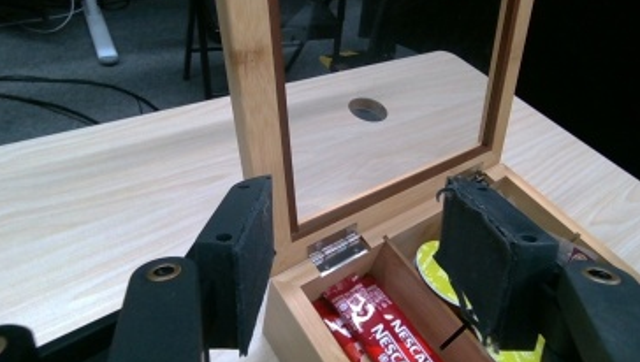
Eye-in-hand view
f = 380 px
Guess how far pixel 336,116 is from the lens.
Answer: 21.4 cm.
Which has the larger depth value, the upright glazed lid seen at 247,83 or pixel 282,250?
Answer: Pixel 282,250.
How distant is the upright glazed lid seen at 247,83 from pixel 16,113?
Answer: 143.9 cm.
